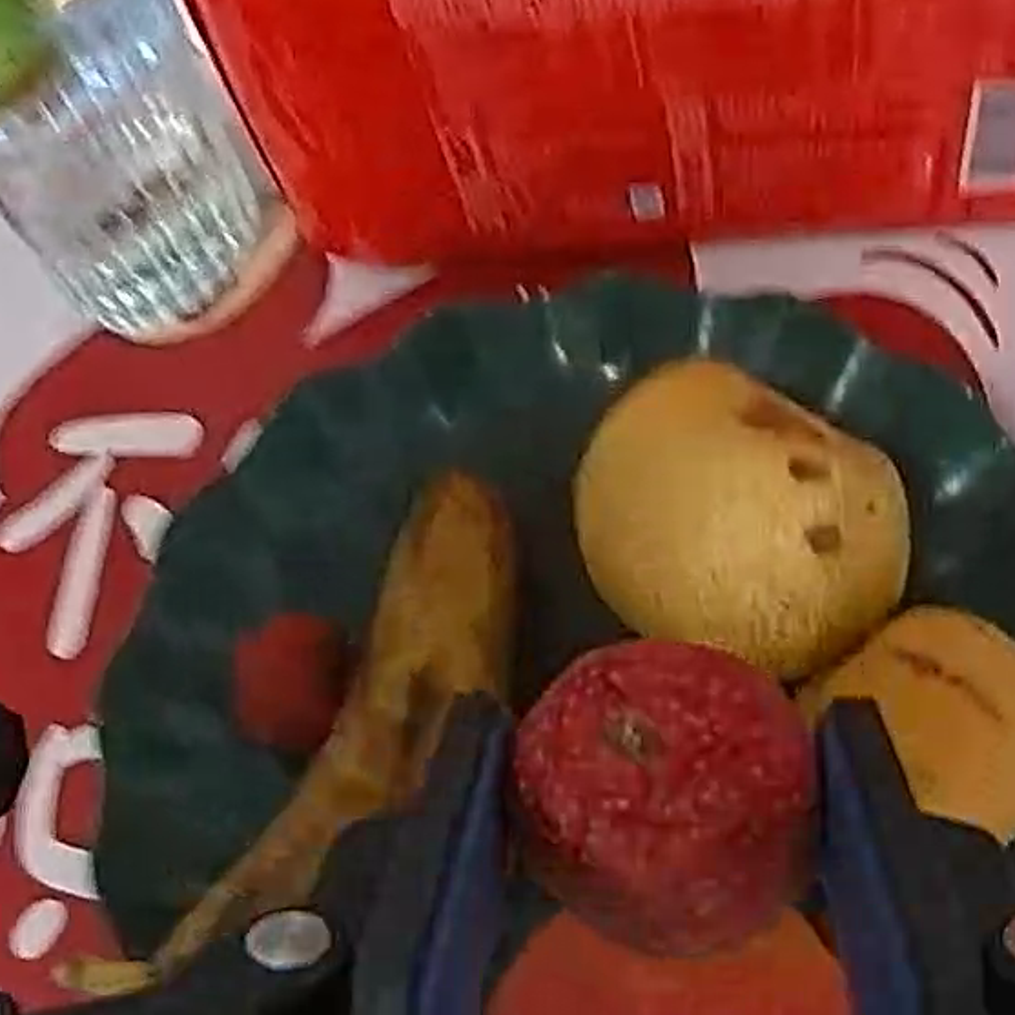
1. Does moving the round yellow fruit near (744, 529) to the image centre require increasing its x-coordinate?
no
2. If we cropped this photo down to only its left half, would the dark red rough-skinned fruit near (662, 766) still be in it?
no
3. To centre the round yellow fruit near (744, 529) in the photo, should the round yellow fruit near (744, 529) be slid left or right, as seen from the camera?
left
